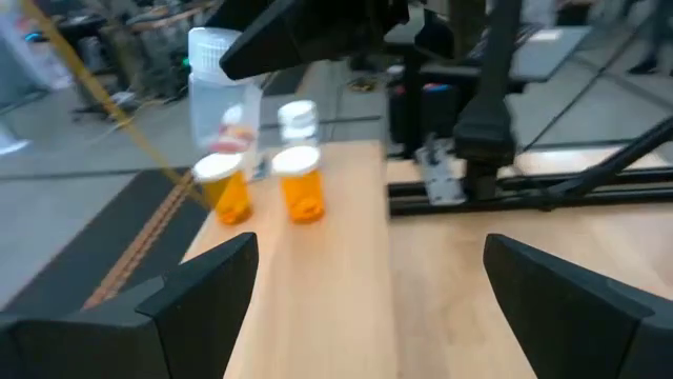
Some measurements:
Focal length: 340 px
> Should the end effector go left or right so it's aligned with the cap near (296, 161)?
Left.
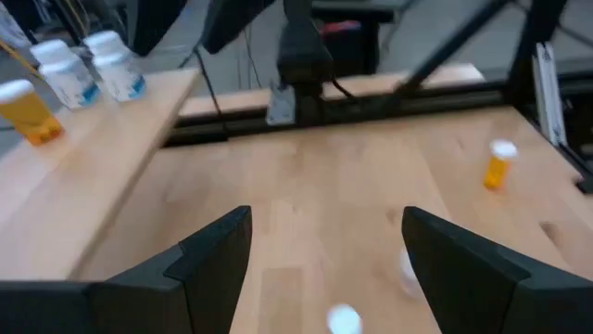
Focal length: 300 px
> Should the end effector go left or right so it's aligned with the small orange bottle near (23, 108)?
Left.
